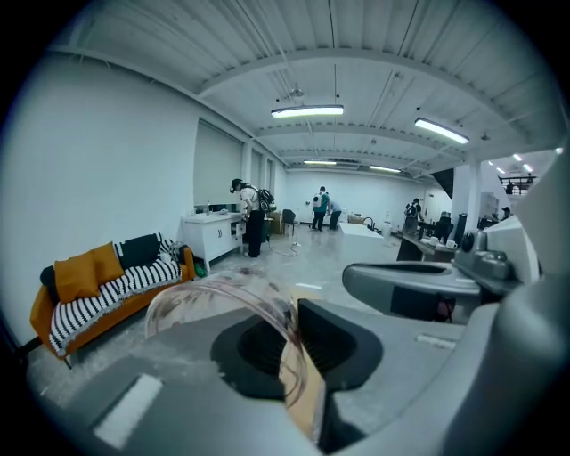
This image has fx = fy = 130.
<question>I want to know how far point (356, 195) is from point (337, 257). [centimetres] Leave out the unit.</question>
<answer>325</answer>
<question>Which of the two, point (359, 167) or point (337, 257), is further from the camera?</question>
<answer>point (359, 167)</answer>
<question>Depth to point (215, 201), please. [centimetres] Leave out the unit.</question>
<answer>247</answer>
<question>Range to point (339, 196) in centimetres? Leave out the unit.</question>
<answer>484</answer>
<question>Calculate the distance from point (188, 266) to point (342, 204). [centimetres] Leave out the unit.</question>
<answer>499</answer>
